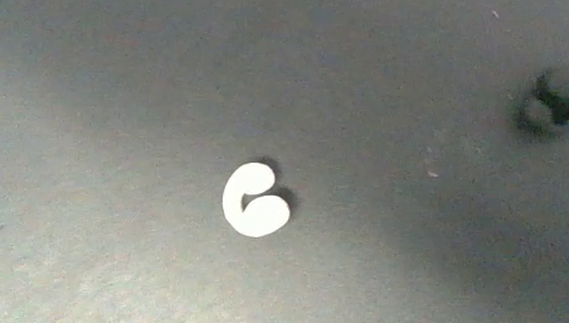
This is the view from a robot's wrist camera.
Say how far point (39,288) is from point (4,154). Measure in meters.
Approximately 0.059 meters
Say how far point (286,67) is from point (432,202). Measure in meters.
Approximately 0.082 meters
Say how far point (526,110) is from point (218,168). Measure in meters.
Approximately 0.125 meters
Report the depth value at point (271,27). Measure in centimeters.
Approximately 23.3 centimeters
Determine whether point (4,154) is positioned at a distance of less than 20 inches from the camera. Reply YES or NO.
YES
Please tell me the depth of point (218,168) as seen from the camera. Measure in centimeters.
Approximately 22.8 centimeters
